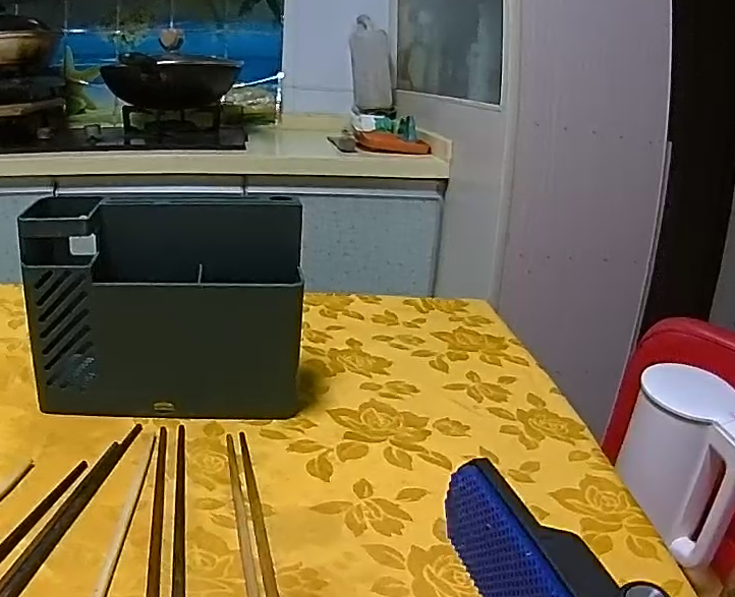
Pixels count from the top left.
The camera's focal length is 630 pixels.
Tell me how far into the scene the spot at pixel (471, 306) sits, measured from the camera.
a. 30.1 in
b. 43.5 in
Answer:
a
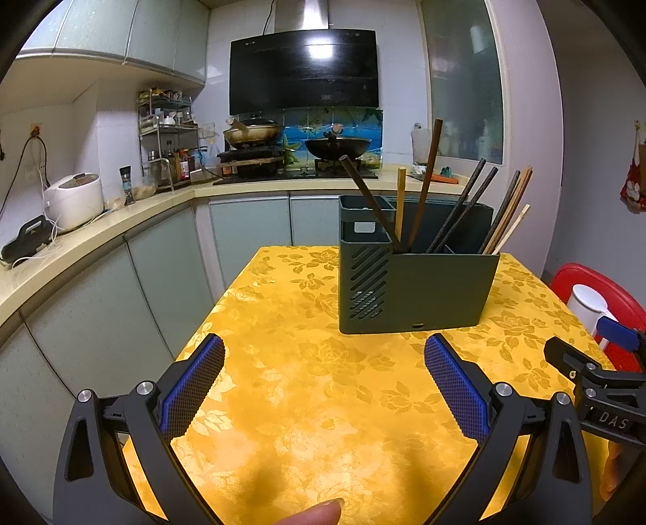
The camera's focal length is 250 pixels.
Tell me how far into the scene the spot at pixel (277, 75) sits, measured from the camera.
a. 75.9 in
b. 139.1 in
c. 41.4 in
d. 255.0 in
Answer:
c
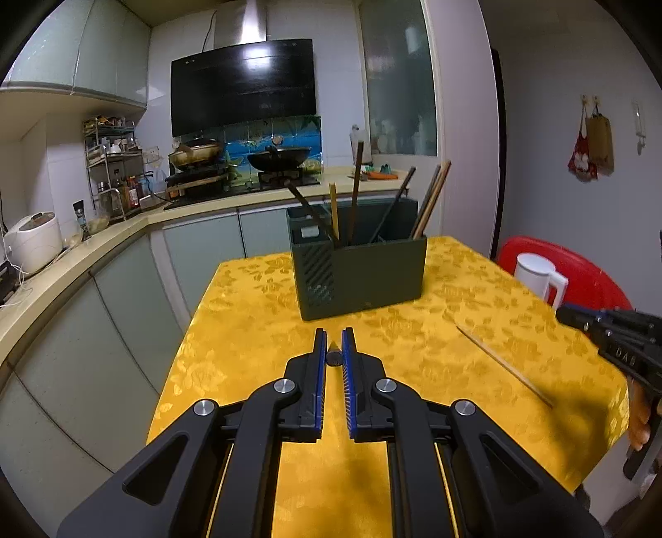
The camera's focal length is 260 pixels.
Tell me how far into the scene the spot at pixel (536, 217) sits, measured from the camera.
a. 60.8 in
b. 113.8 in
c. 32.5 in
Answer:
a
